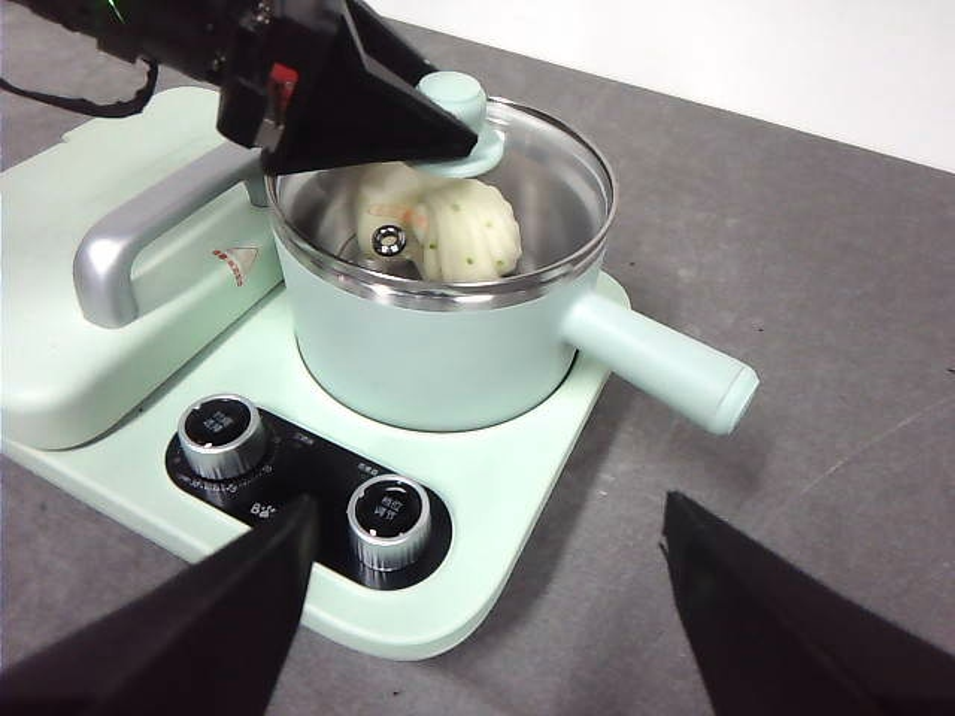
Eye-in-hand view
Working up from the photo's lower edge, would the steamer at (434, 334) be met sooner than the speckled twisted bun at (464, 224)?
yes

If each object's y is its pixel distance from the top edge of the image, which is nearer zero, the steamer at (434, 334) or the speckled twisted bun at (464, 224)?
the speckled twisted bun

